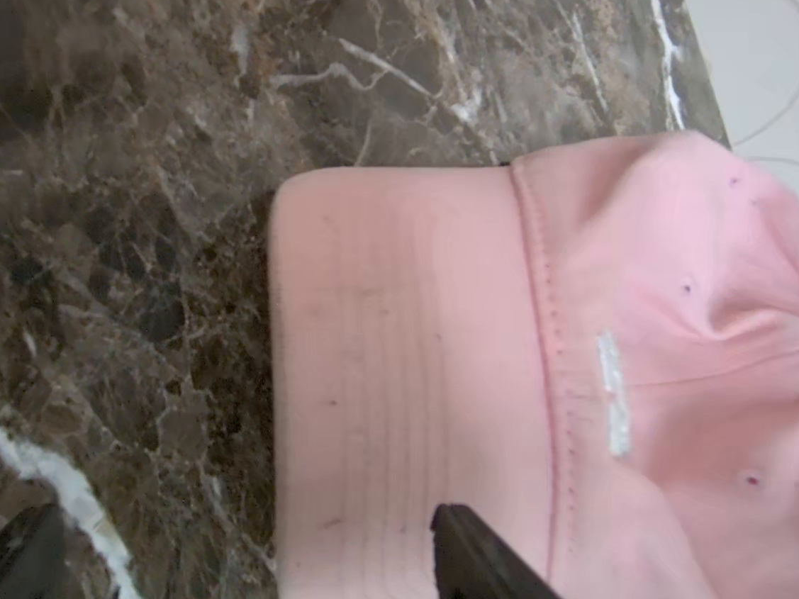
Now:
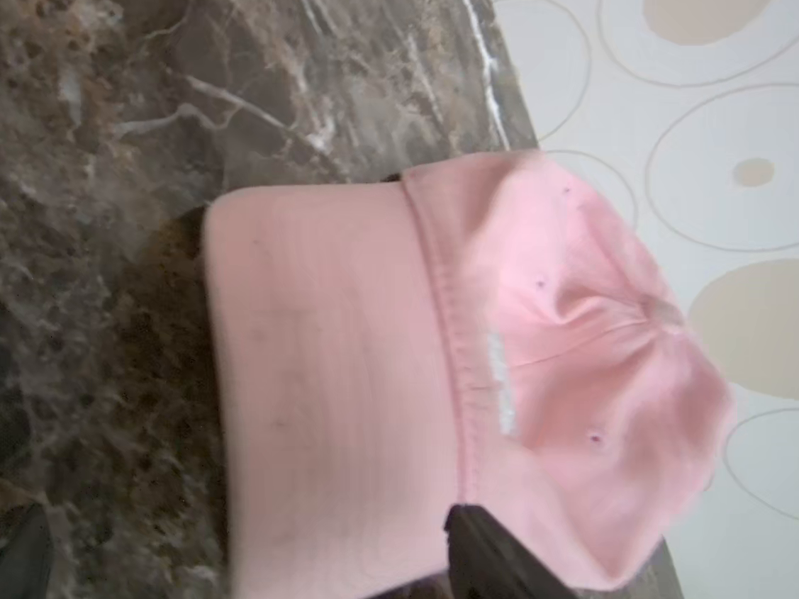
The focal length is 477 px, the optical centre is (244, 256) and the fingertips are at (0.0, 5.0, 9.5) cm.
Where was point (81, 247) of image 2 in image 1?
[237, 177]
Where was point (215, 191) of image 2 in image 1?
[354, 146]
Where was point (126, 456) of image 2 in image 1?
[258, 364]
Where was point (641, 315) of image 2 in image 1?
out of view
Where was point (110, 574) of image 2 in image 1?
[236, 462]
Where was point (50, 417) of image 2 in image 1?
[200, 314]
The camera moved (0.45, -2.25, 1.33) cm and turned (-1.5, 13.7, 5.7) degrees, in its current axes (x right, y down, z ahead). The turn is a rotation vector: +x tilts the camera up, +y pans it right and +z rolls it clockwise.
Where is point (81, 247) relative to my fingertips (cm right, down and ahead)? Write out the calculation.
Match in image 1: (237, 177)
Lens distortion: small
With the camera's turn undone = (237, 177) rotated by (1.5, -13.7, -5.7) degrees = (111, 168)
Disparity in y = 168 − 247 = -79 px
Pixels from centre = 168 − 256 = -88 px
Depth = (focal length × move down − pixels from centre × move ahead) / disparity = (477 × (-2.25) − (-88) × 1.33) / (-79) = (-1073.25 − (-117.04)) / (-79) = -956.21 / (-79) = 12.1 cm
Right of the camera = (x − centre x) × depth / focal length = (81 − 244) × 12.1 / 477 = -4.1 cm
Down from the camera = (y − centre y) × depth / focal length = (247 − 256) × 12.1 / 477 = -0.2 cm
From the fingertips = (right, down, depth) − fingertips = (-4.1, -0.2, 12.1) − (0.0, 5.0, 9.5) = (-4.1, -5.2, 2.6) cm
If I closed now, would that point be between the fingertips? no
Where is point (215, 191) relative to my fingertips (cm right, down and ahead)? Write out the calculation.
Match in image 1: (354, 146)
Lens distortion: small
With the camera's turn undone = (354, 146) rotated by (1.5, -13.7, -5.7) degrees = (227, 131)
Disparity in y = 131 − 191 = -60 px
Pixels from centre = 131 − 256 = -125 px
Depth = (focal length × move down − pixels from centre × move ahead) / disparity = (477 × (-2.25) − (-125) × 1.33) / (-60) = (-1073.25 − (-166.25)) / (-60) = -907 / (-60) = 15.1 cm
Right of the camera ≈ -0.9 cm
Down from the camera ≈ -1.9 cm
From the fingertips = (right, down, depth) − fingertips = (-0.9, -1.9, 15.1) − (0.0, 5.0, 9.5) = (-0.9, -6.9, 5.6) cm
If I closed now, would that point be between the fingertips? no
